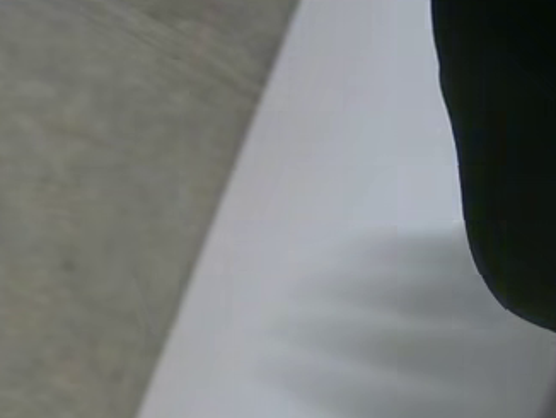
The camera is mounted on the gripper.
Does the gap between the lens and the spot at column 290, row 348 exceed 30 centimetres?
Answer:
Yes.
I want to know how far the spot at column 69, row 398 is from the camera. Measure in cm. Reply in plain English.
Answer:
The camera is separated from the spot at column 69, row 398 by 50.8 centimetres.
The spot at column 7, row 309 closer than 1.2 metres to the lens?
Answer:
Yes.
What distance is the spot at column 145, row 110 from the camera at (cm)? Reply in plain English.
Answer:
The z-distance from the camera to the spot at column 145, row 110 is 55.1 centimetres.
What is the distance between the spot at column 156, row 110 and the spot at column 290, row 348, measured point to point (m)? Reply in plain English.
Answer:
Measured in 3D, the distance from the spot at column 156, row 110 to the spot at column 290, row 348 is 0.247 metres.
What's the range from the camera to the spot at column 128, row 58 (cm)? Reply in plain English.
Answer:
The z-distance from the camera to the spot at column 128, row 58 is 54.7 centimetres.
